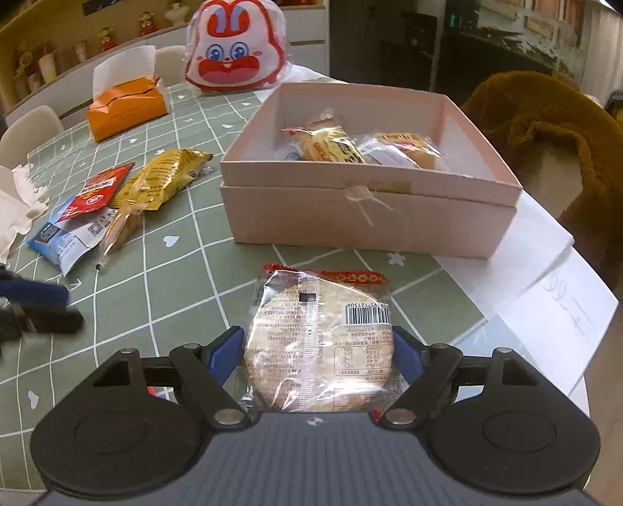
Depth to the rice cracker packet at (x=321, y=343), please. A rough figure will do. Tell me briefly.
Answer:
Roughly 12 centimeters from the viewpoint.
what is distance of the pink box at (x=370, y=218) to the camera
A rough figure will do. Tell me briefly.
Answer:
About 18 centimeters from the camera.
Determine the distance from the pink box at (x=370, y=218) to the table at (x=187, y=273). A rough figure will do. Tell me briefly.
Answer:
Roughly 13 centimeters.
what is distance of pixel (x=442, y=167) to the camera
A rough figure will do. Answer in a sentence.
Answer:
The camera is 25 centimeters from pixel (x=442, y=167).
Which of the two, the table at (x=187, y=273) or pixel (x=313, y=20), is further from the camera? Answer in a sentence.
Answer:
Pixel (x=313, y=20), it's more distant.
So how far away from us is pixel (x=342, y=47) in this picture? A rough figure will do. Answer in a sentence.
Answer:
Pixel (x=342, y=47) sits about 191 centimeters away.
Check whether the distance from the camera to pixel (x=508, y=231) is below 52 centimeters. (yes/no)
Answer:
Yes.
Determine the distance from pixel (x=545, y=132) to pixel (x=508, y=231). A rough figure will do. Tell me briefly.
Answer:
Roughly 39 centimeters.
